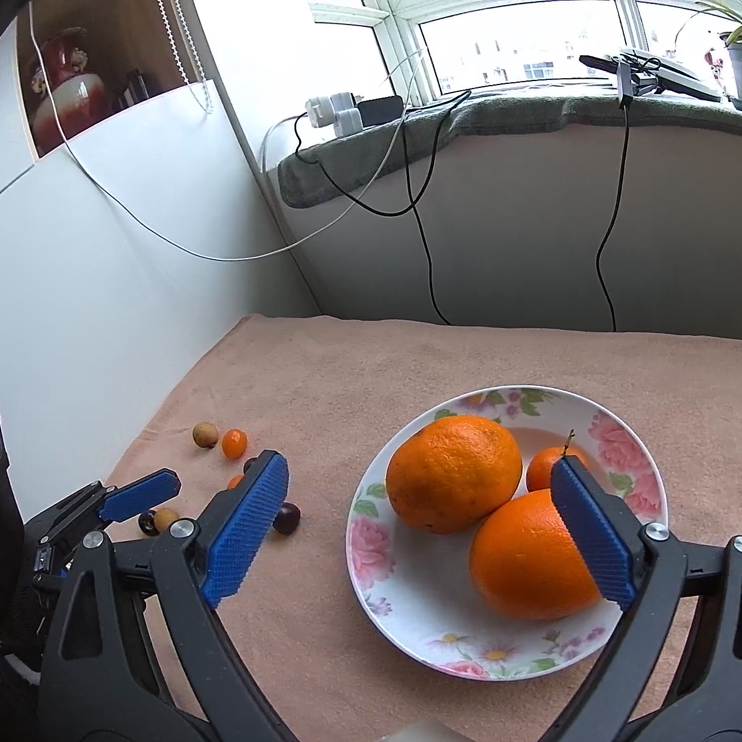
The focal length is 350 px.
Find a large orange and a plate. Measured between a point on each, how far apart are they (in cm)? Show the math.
Large orange: at (457, 470), depth ≈ 15.3 cm
Plate: at (409, 578), depth ≈ 16.9 cm
Gap in the image plane ≈ 7.6 cm
Depth gap = 16.9 - 15.3 = 1.6 cm
Straight-line distance = sqrt(gap in the image plane^2 + depth gap^2) = sqrt(7.6^2 + 1.6^2) = 7.8 cm
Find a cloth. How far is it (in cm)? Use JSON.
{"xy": [704, 415], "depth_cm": 19.0}
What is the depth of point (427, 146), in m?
0.353
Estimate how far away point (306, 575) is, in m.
0.197
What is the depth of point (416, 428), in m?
0.230
